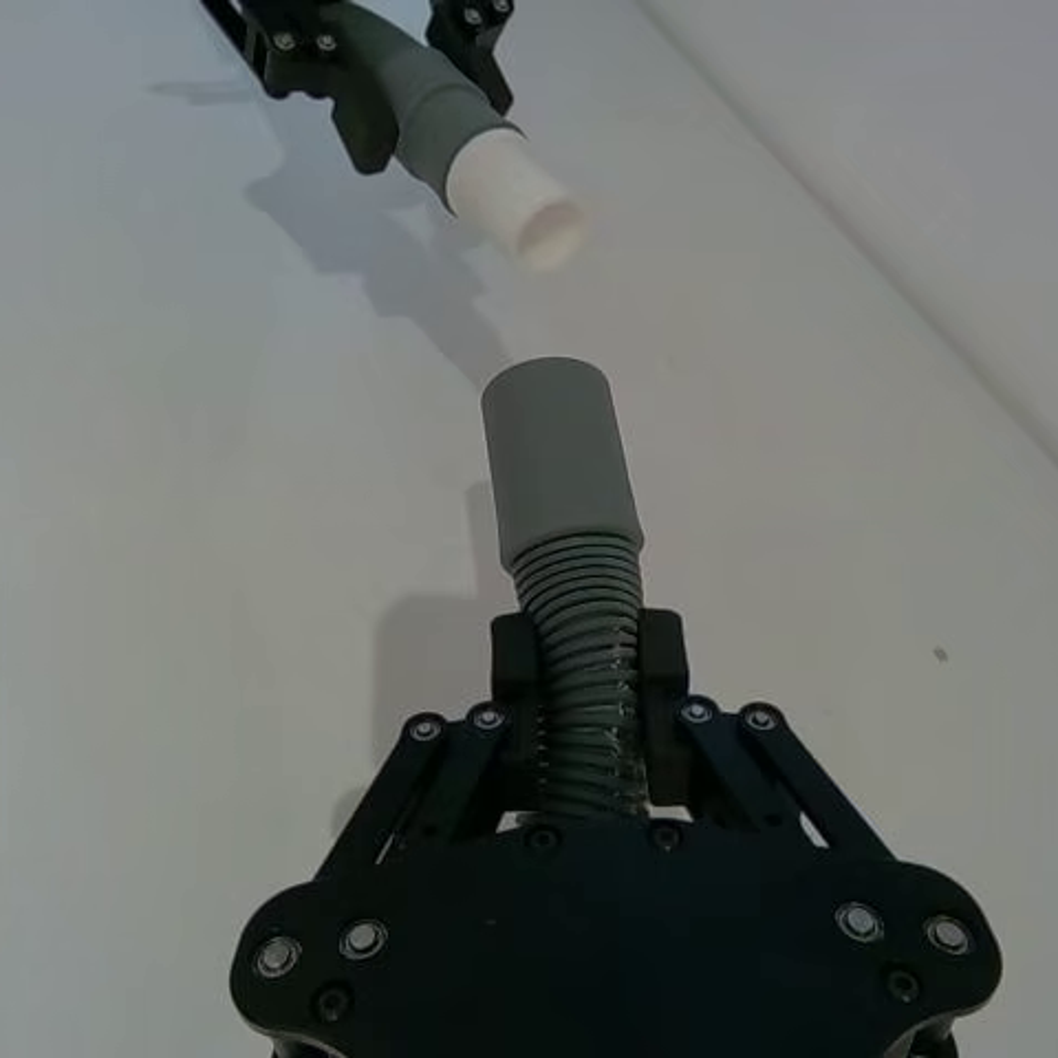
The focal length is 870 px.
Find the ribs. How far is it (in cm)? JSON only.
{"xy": [589, 631], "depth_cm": 16.3}
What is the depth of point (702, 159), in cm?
51.0
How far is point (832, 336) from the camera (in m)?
0.446
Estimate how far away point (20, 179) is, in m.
0.330
